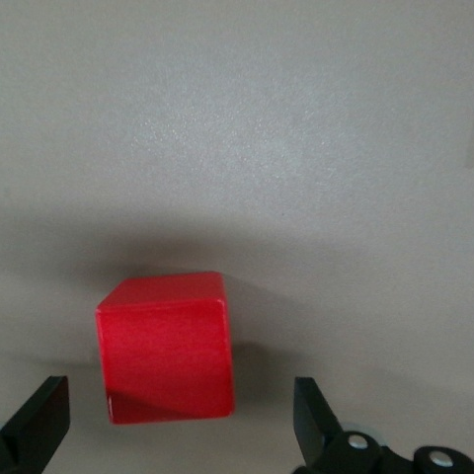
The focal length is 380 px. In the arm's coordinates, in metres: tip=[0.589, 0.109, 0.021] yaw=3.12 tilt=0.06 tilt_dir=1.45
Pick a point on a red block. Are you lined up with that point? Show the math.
Red block: pixel (162, 325)
Where the gripper would land: (182, 385)
Gap right in the image ≈ -0.005 m
Gap up in the image ≈ 0.037 m
Image right, in the arm's axes = (cos(yaw), sin(yaw)) = (cos(3.12), sin(3.12)) = (-1.000, 0.022)
Image up, in the arm's axes = (-sin(yaw), cos(yaw)) = (-0.022, -1.000)
Move = gap right × image right + gap up × image up = -0.005 × (-1.000, 0.022) + 0.037 × (-0.022, -1.000) = (0.004, -0.037) m
New position = tip + move = (0.589, 0.109) + (0.004, -0.037) = (0.593, 0.072) m
Distance to move = √(0.004² + (-0.037)²) = 0.037 m
Lined up (within 0.02 m)? 0.037 ≥ 0.02, so no
